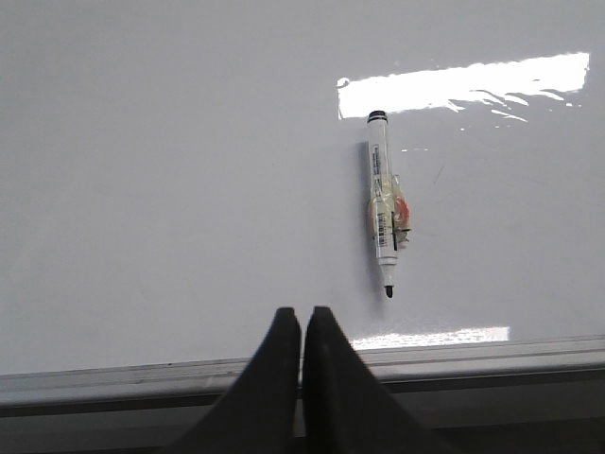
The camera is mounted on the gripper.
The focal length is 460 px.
At which pixel can you see an uncapped white marker, and how far away, in m?
384,203, 0.328 m
The surface at 31,37 or the surface at 551,305, which one's closer?
surface at 551,305
What is the distance between the camera and the surface at 143,148, in m?
0.366
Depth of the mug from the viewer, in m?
not in frame
